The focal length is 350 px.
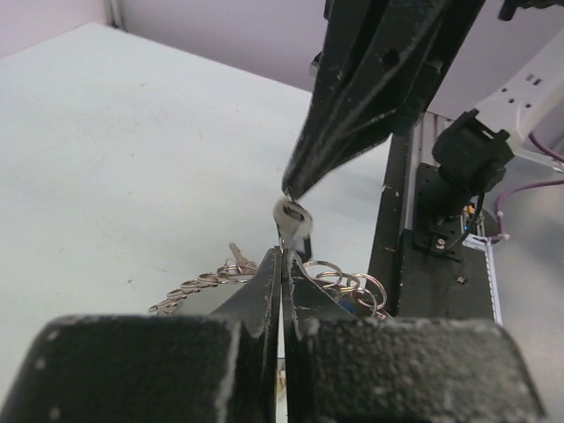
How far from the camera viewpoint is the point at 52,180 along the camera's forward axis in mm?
439

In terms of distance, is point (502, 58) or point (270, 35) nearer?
point (502, 58)

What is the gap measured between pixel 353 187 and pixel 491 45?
40.3 centimetres

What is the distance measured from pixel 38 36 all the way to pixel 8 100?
0.698ft

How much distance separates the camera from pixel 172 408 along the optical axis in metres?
0.030

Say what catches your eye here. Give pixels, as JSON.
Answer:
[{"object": "small silver key", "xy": [293, 220]}]

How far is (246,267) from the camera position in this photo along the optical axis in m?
0.398

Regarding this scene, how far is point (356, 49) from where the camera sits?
0.164m

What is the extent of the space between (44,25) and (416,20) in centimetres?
77.8

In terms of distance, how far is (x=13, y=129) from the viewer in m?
0.485

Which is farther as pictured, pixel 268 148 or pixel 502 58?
pixel 502 58

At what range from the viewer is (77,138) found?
1.640 ft

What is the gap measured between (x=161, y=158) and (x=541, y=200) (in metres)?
0.648

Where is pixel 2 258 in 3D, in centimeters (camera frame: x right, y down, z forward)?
(-29.4, 4.6, 35.5)

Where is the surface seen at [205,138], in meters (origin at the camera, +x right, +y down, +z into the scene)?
(-0.128, -0.121, 0.554)

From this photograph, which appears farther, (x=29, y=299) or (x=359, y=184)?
(x=359, y=184)

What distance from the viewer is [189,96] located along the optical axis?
2.067 feet

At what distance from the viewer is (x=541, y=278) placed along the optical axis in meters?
0.477
